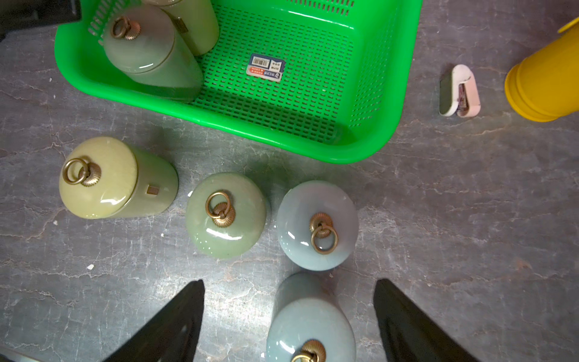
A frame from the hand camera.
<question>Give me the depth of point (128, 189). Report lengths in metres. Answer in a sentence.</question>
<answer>Point (128, 189) has a depth from the camera of 0.206 metres.</answer>
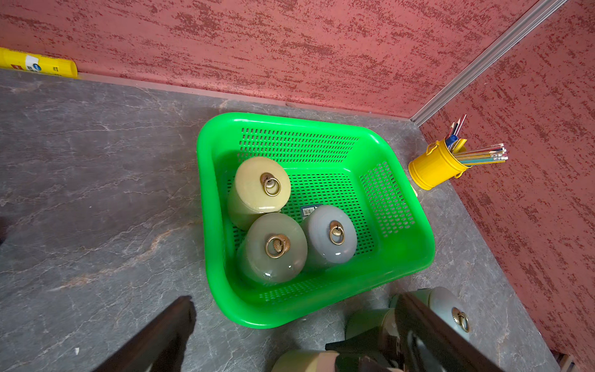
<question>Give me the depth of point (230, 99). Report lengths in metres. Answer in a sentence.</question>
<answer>Point (230, 99) has a depth from the camera of 0.457 metres.</answer>
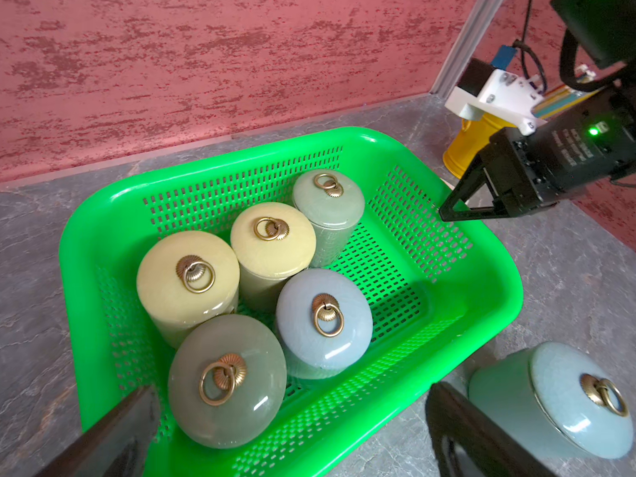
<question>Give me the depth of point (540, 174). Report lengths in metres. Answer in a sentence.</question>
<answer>Point (540, 174) has a depth from the camera of 0.255 metres.</answer>
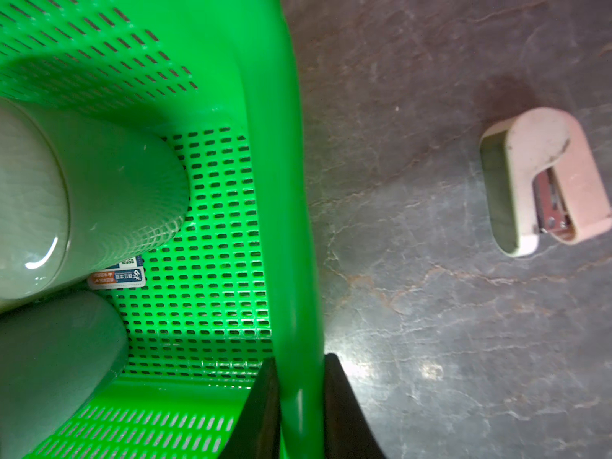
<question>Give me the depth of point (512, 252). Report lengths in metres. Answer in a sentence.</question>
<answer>Point (512, 252) has a depth from the camera of 0.137 metres.</answer>
